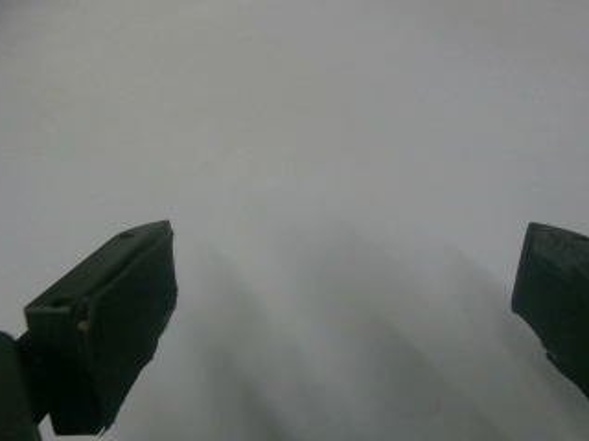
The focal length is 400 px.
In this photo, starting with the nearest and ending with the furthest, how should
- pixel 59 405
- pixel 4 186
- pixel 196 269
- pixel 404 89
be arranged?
1. pixel 59 405
2. pixel 196 269
3. pixel 4 186
4. pixel 404 89

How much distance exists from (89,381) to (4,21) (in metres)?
0.32

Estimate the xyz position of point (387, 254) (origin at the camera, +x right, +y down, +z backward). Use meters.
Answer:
(0.035, 0.013, -0.151)

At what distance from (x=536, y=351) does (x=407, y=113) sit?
125 mm

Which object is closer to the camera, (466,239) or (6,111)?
(466,239)

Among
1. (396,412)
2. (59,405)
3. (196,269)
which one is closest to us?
(59,405)

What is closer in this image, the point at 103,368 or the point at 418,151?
the point at 103,368

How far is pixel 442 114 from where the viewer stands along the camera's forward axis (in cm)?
20.0

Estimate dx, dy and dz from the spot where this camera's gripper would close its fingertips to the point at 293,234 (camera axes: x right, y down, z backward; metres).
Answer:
(-0.012, -0.001, -0.046)

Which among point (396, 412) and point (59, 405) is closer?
point (59, 405)

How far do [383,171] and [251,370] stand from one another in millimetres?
101

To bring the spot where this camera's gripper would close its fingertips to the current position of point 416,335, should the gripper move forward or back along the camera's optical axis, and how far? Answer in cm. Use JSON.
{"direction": "forward", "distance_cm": 1.9}

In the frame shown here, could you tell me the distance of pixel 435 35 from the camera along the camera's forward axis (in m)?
0.25

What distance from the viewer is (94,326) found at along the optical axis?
6.3cm

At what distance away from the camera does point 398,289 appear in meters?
0.14

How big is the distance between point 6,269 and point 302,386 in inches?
4.77

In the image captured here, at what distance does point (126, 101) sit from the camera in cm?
21.7

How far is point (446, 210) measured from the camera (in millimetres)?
162

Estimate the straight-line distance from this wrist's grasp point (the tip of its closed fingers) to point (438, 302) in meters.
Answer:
0.05

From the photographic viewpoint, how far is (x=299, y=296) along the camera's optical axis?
142 millimetres

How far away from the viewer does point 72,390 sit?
6.3cm

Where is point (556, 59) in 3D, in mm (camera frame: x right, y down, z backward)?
(152, -94, -227)

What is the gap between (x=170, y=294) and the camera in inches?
3.49

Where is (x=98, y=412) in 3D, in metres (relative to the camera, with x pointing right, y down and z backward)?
(-0.031, 0.031, -0.065)

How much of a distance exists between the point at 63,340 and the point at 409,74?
0.707ft

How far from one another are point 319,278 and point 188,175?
0.08 m

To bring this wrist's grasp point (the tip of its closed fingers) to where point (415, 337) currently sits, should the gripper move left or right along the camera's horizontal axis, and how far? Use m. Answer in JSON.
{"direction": "right", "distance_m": 0.028}
